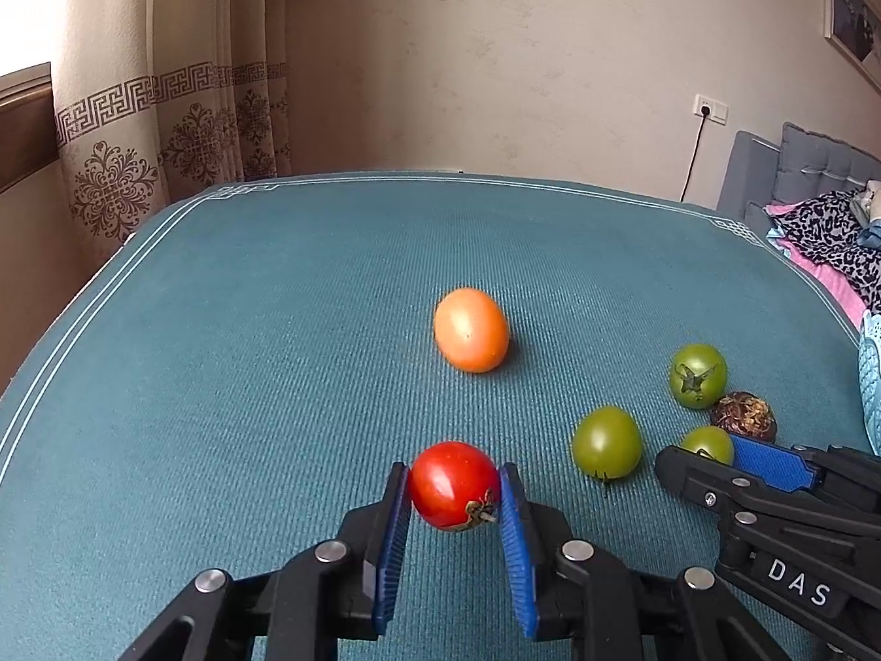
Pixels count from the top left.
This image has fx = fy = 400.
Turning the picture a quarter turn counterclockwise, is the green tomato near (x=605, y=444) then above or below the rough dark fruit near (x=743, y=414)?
below
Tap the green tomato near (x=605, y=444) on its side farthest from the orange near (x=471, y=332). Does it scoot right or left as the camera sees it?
left
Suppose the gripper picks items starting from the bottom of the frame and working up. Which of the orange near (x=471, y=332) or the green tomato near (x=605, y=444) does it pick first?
the green tomato
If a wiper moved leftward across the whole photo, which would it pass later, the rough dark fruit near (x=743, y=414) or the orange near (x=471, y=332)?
the orange
